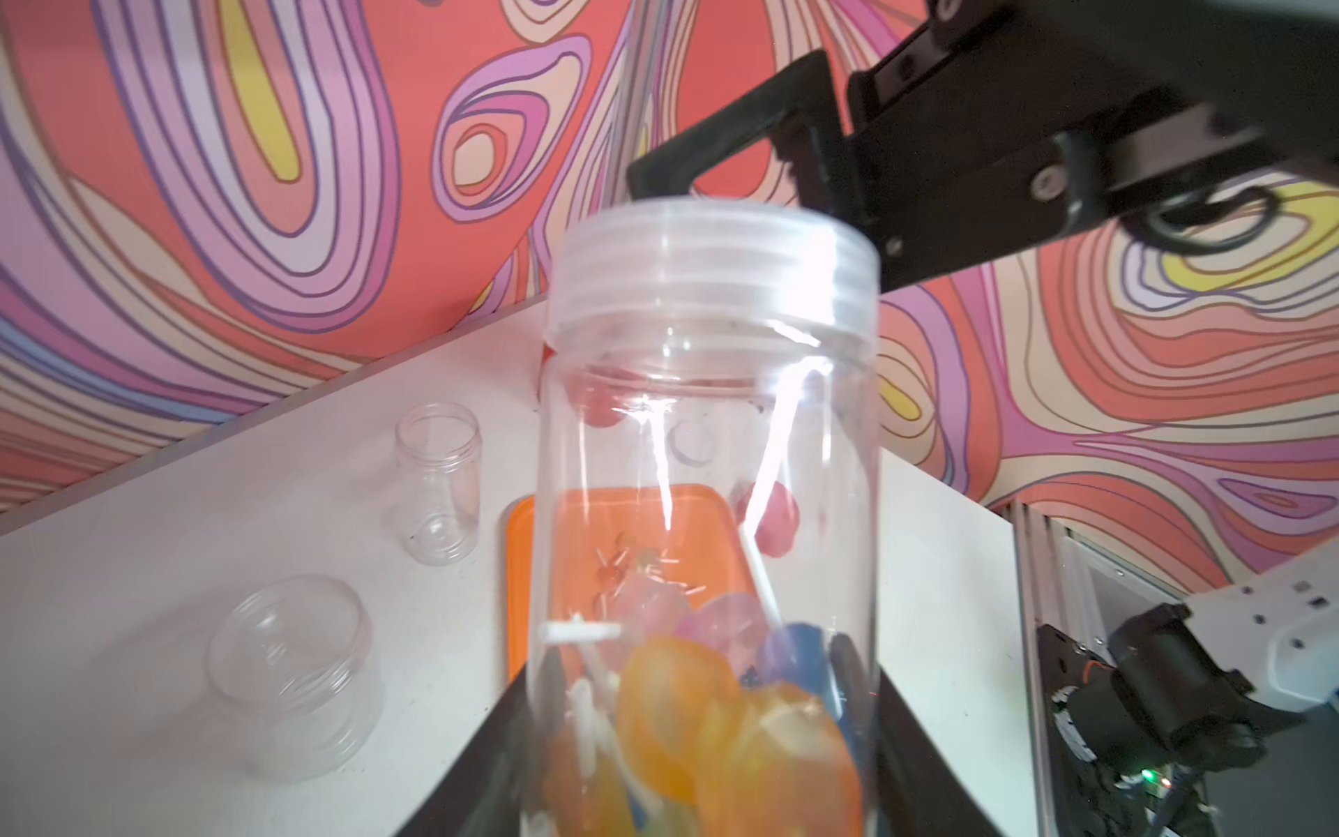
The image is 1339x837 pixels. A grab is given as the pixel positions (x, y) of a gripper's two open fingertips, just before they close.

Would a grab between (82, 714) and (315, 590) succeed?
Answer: No

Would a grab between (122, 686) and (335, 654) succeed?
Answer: No

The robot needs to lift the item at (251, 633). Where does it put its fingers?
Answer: [[192, 730], [387, 613]]

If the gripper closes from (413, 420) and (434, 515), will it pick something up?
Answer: Yes

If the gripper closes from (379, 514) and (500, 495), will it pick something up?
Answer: No

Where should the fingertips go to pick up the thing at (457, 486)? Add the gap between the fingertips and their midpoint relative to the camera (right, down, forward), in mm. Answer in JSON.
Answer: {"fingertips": [[380, 465], [495, 455]], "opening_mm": 74, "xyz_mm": [-167, 33, 338]}

